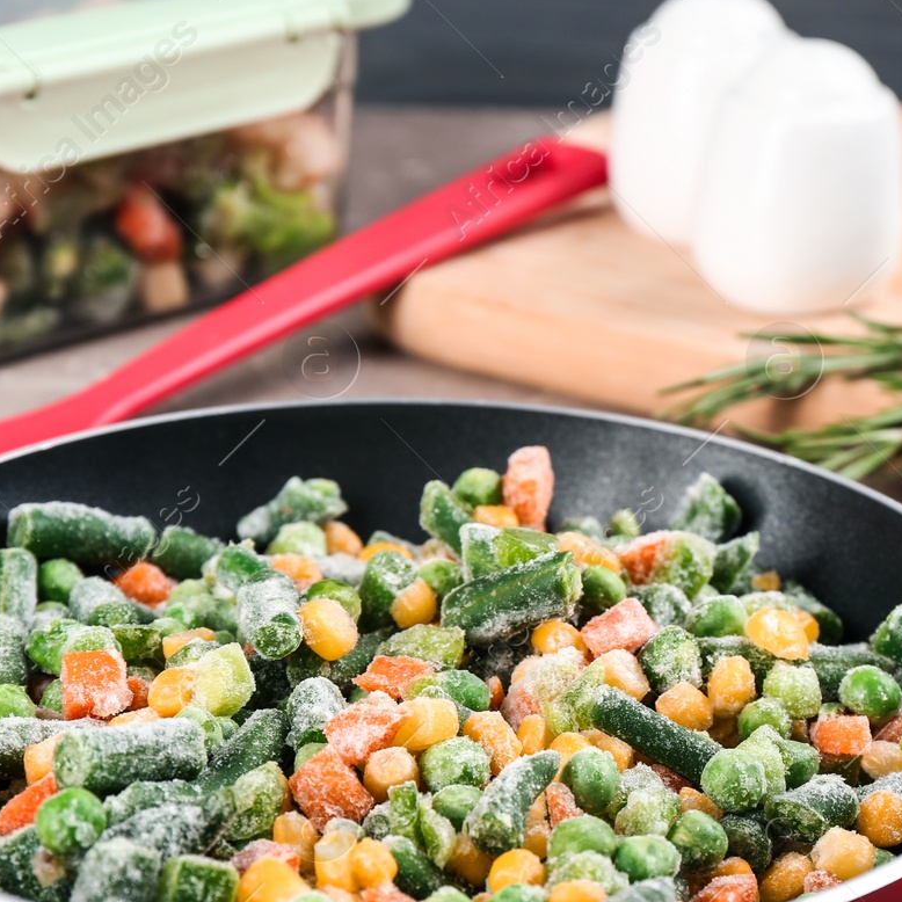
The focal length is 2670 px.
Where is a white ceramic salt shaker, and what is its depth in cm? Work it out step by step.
Position in the image: (802, 182)
Edges: (780, 312), (828, 39)
Size in pixels = √((828 − 780)² + (312 − 39)²) = 277 px
Real size ≈ 7.3 cm
Distance = focal length × real size / size in pixels = 2670 × 7.3 / 277 = 70.4 cm
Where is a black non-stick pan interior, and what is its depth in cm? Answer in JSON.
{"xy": [386, 494], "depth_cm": 60.1}
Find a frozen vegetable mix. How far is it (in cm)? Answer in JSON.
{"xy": [401, 726], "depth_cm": 48.3}
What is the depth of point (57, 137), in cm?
67.8
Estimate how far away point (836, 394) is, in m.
0.687
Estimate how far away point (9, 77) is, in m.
0.658
